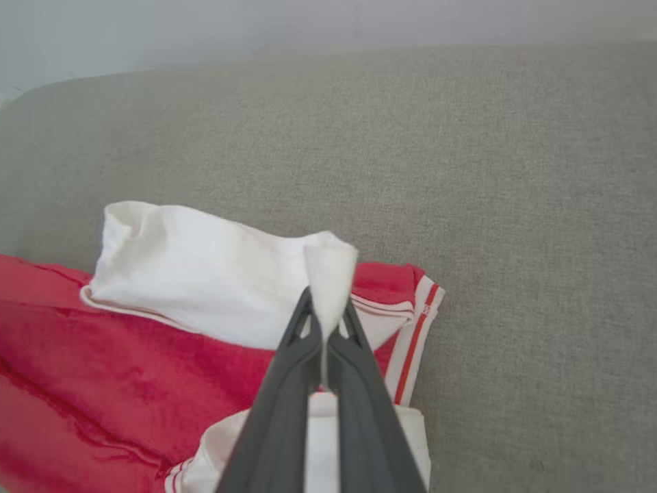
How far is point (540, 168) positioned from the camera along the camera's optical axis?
0.699 feet

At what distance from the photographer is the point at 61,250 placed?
29.1 cm

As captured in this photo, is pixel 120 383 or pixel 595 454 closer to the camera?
pixel 595 454

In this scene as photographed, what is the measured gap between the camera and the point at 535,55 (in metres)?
0.254

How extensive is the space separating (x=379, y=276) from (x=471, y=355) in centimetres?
6.5

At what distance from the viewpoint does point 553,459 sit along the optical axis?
15.7 centimetres

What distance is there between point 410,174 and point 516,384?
142 mm

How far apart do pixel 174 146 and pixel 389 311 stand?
0.842ft

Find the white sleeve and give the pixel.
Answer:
(200, 274)

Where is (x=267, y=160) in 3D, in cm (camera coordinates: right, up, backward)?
(-5.0, 7.0, -27.2)

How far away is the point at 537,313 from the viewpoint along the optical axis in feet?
0.595

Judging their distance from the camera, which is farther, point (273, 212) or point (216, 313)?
point (273, 212)

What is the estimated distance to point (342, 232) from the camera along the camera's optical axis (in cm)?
22.7

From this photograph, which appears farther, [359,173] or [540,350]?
[359,173]

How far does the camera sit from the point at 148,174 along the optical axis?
301 millimetres

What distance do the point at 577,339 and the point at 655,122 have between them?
0.510 ft

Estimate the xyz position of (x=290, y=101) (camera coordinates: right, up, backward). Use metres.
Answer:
(-0.034, 0.129, -0.298)

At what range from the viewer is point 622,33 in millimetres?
435
